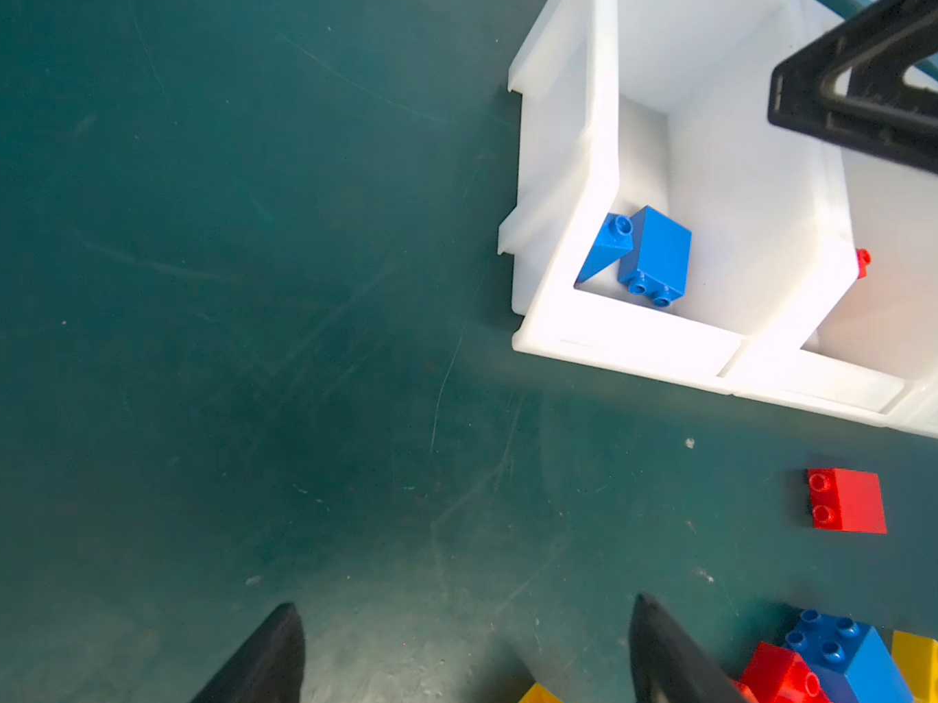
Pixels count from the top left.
How far are the gripper fingertips from the long red lego at (845, 493), in centimeters? Format: JSON
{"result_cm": 26.5}
pointing at the yellow brick at (927, 664): required horizontal and vertical move
Measure in centimeters. Format: JSON Positive means right and down.
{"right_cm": 25.3, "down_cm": 16.9}
what's the forward distance to the blue brick at (840, 647) from the fingertips along the gripper's pointing direction
Measure in centimeters. Format: JSON
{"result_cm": 7.1}
From the tips of the fingers, how far forward along the approach axis is the yellow brick at (927, 664), in centimeters? Format: JSON
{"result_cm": 8.5}
